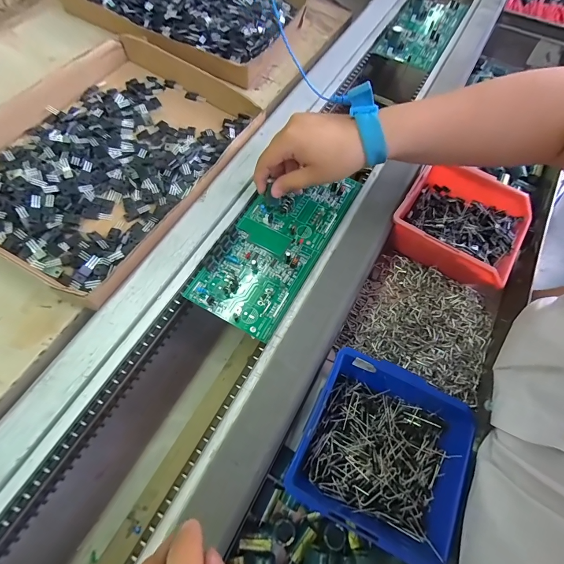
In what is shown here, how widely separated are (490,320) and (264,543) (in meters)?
0.31

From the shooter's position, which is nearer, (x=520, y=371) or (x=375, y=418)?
(x=520, y=371)

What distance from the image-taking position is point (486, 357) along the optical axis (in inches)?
13.21

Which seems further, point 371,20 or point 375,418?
point 371,20

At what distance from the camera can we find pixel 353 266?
0.32 m

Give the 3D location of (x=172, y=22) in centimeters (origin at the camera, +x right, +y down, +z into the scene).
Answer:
(-16.0, -37.9, 46.2)

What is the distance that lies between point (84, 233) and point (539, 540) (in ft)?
1.40

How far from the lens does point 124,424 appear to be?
0.36 meters

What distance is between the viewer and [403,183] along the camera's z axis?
36.5cm

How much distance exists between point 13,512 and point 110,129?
38.2 centimetres

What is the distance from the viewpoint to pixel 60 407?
24.9cm

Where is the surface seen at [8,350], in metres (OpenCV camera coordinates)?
(-0.245, 0.062, 0.283)

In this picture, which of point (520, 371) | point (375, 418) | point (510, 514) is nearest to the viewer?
point (510, 514)

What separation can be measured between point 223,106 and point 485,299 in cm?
41.4

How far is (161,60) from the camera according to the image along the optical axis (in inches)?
16.72

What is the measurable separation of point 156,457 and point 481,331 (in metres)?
0.38

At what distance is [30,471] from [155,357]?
15.6 centimetres

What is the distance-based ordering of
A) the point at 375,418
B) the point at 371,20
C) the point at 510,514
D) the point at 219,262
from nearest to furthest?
the point at 510,514 → the point at 375,418 → the point at 219,262 → the point at 371,20

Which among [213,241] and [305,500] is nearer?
[305,500]

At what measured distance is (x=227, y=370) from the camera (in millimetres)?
381

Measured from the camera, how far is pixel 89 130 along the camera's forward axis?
0.37 metres

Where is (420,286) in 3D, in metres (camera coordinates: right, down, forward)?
(0.160, 0.005, 0.367)

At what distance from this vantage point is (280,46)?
485 mm
